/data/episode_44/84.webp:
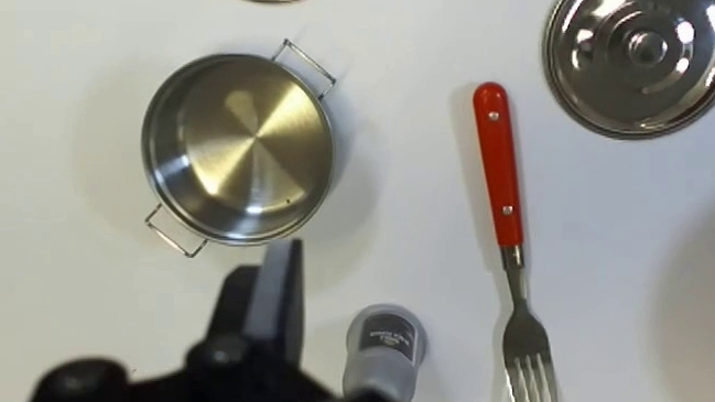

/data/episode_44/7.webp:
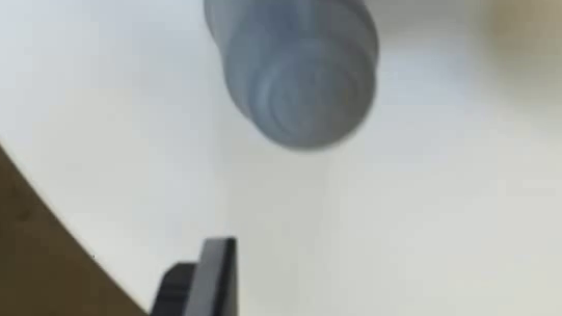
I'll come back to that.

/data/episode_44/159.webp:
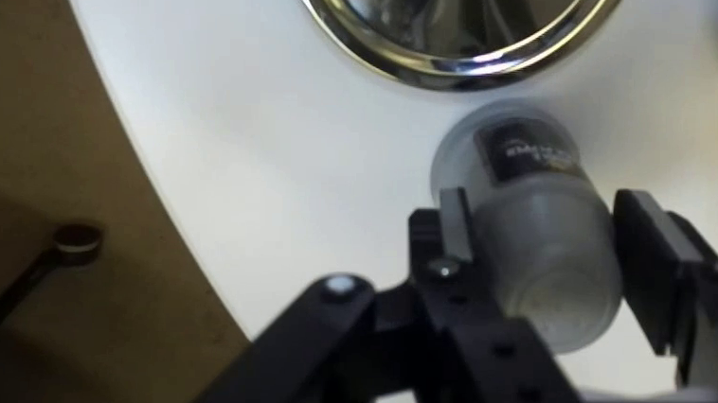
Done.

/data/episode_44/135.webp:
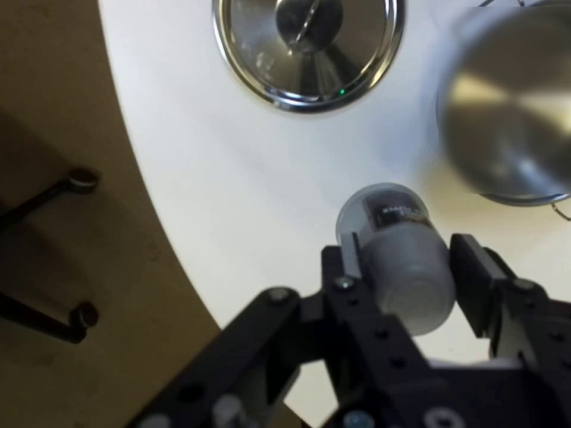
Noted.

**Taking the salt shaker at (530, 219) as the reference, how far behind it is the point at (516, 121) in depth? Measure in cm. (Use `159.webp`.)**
4 centimeters

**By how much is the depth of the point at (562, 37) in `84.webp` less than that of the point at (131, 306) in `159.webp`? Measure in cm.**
86 centimeters

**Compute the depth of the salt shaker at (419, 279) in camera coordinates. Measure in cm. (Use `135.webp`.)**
15 centimeters

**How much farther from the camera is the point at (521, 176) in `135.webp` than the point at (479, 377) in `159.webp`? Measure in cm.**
15 centimeters

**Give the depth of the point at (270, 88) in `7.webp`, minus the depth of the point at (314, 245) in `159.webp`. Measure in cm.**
-8 centimeters

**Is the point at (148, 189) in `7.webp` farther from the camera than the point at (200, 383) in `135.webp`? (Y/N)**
Y

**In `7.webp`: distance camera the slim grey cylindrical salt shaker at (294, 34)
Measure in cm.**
17 centimeters

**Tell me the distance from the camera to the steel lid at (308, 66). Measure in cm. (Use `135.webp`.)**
24 centimeters

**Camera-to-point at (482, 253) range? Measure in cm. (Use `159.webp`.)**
16 centimeters

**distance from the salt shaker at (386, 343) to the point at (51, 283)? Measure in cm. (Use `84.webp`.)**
21 centimeters

